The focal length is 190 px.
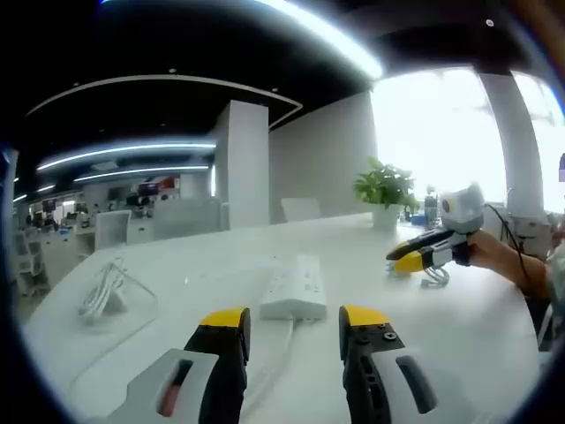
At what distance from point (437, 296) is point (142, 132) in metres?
4.64

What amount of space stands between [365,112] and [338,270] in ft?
8.33

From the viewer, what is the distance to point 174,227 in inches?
36.90

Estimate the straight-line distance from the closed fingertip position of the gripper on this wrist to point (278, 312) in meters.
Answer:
0.12

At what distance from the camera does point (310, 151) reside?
9.572ft

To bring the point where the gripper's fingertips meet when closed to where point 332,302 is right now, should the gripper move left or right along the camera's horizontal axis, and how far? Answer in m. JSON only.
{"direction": "right", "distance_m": 0.065}

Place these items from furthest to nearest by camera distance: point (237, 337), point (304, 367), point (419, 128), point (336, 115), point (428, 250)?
point (336, 115) > point (419, 128) > point (428, 250) > point (304, 367) > point (237, 337)

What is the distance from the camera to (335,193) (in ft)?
8.77

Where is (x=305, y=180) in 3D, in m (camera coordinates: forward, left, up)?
(3.058, -0.256, 0.665)

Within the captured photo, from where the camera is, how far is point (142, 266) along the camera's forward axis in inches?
13.84

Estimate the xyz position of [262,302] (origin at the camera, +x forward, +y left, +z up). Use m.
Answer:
(0.222, 0.036, -0.105)

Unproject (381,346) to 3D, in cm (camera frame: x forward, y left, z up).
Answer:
(6.1, -4.0, -5.5)

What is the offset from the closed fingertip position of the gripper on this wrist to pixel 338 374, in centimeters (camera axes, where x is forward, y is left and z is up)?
(0.2, -4.7, -9.3)

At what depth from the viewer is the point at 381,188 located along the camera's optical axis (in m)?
0.81

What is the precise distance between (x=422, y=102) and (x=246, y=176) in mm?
2647

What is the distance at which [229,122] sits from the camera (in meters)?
2.37

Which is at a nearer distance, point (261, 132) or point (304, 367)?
point (304, 367)

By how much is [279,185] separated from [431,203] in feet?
9.84

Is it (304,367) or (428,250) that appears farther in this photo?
(428,250)

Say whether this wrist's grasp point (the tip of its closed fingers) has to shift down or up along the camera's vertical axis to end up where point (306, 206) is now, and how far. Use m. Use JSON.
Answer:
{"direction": "up", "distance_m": 0.171}

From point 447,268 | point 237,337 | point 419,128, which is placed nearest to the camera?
point 237,337

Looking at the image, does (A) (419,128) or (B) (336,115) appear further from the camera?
(B) (336,115)

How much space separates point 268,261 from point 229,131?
2.54m

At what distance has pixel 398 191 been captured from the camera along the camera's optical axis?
2.566 feet

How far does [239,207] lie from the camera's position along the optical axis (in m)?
2.61

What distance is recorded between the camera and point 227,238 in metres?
0.69

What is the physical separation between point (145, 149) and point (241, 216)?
9.479 ft
